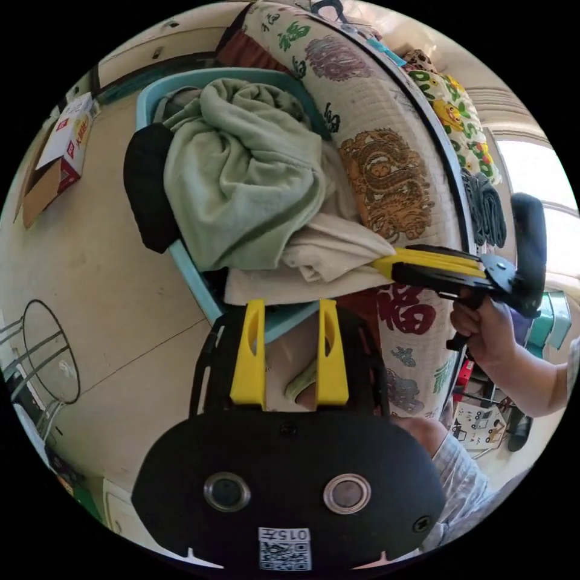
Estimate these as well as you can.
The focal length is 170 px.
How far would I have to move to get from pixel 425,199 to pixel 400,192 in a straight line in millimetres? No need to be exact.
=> 41
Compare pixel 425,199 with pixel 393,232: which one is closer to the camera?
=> pixel 425,199
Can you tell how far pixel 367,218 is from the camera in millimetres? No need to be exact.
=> 261
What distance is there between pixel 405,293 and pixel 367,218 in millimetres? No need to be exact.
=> 149
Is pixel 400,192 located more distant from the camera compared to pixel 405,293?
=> no
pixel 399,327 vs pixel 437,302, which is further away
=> pixel 399,327
